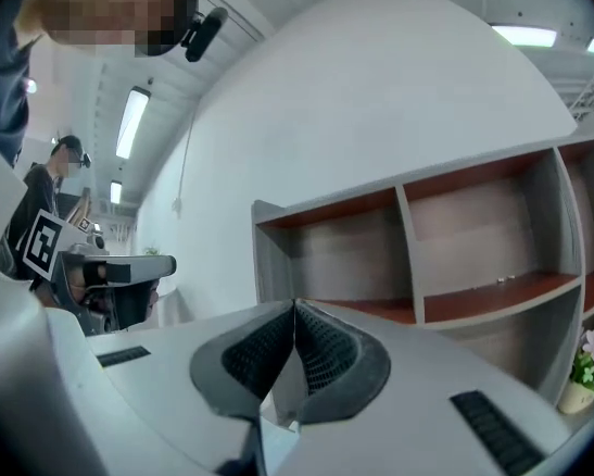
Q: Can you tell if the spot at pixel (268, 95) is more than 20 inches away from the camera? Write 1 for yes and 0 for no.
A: 1
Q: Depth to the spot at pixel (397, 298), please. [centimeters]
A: It's roughly 32.2 centimeters from the lens.
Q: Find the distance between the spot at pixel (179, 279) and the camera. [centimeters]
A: 98.7 centimeters, roughly.
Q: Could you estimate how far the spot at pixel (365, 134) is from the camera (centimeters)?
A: Looks like 37.7 centimeters.
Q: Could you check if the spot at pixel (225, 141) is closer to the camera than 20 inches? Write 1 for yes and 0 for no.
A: 0
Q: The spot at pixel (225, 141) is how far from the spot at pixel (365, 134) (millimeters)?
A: Looks like 761 millimeters.
